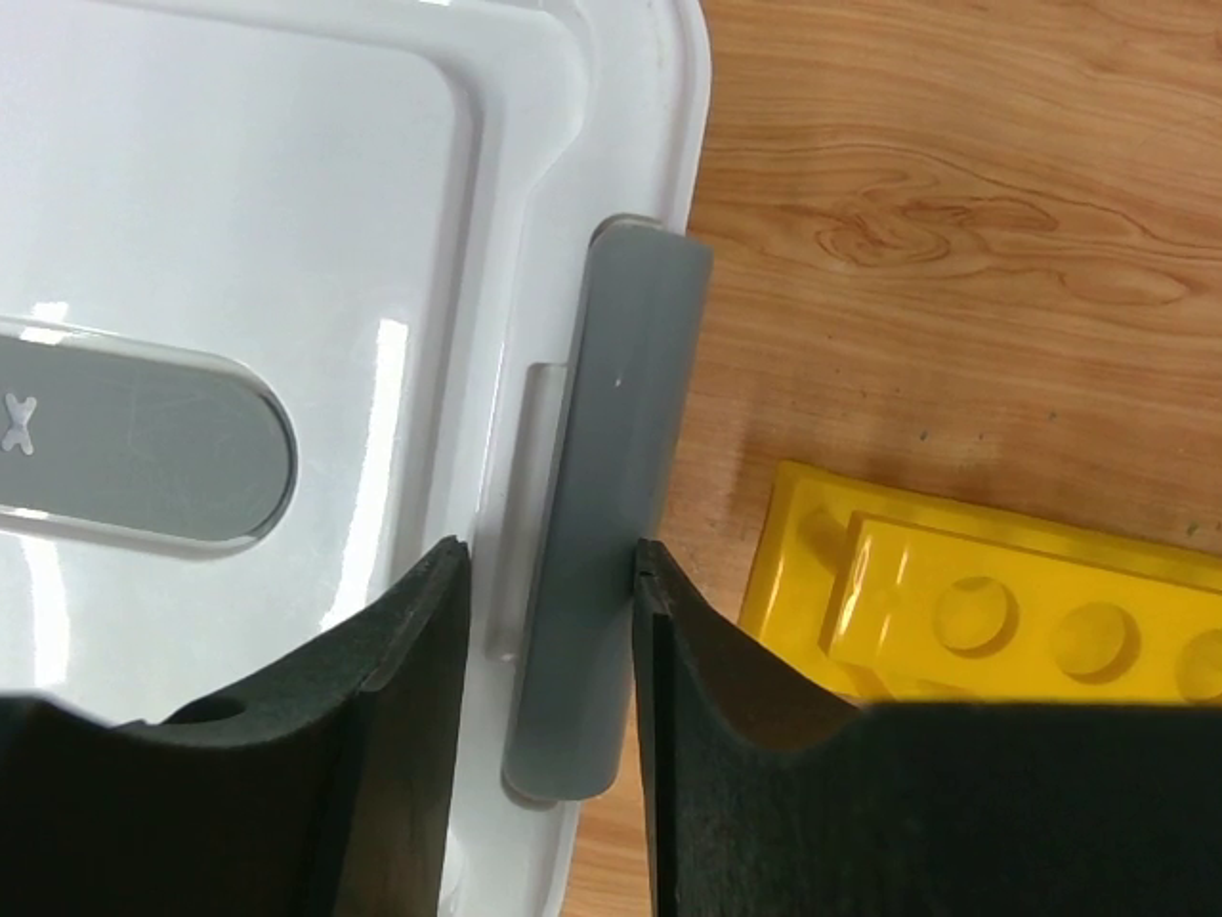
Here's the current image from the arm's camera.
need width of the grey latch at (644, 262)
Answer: 1.9 centimetres.
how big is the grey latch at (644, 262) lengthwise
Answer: 10.0 centimetres.
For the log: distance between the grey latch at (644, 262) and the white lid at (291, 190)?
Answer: 6.6 centimetres.
